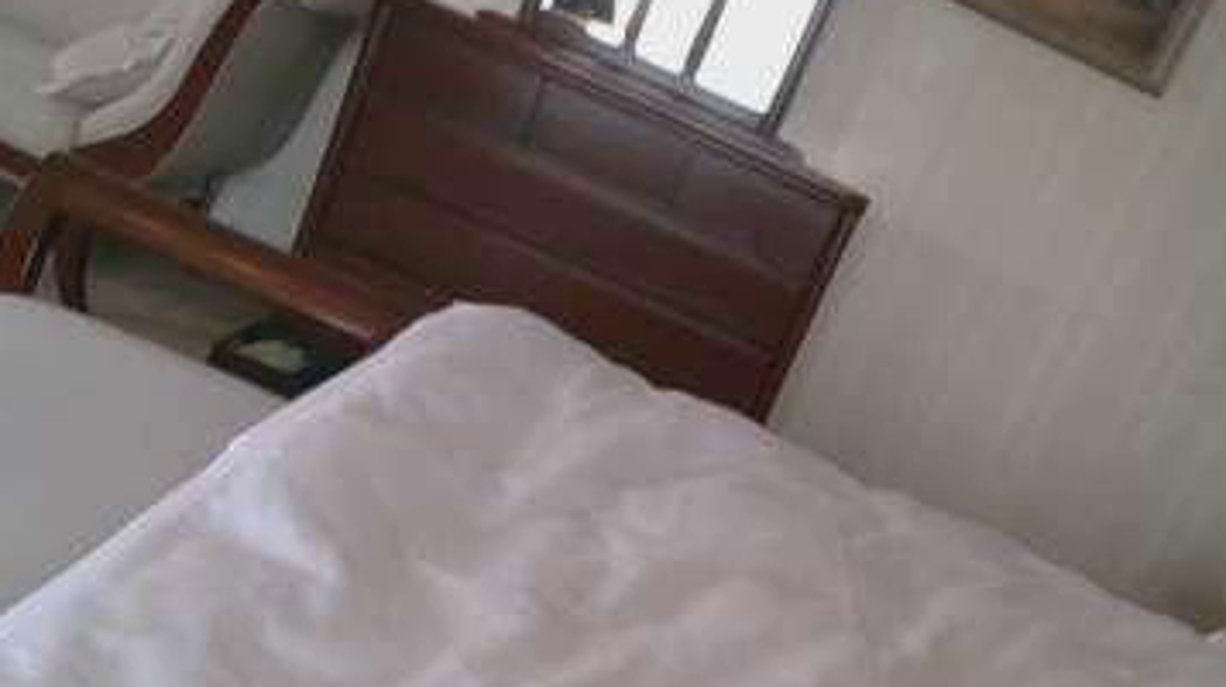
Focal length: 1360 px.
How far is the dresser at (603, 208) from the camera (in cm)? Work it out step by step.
Physical size ≈ 114.2 cm
Endpoints: (342, 113), (823, 289)
Apparent size = √((823 − 342)² + (289 − 113)²) = 512 px
Distance from the camera = focal length × physical size ÷ apparent size = 1360 × 114.2 ÷ 512 = 303.3 cm
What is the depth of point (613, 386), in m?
1.509
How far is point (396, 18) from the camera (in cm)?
293.5
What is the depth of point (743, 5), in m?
3.332
